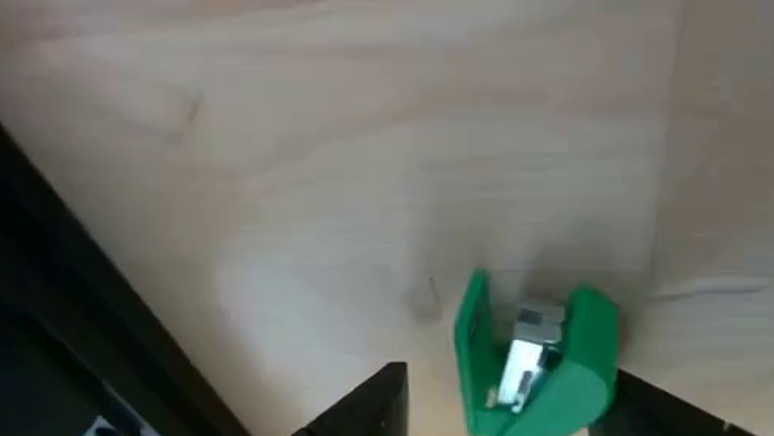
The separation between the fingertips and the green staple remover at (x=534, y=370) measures 0.021 meters.
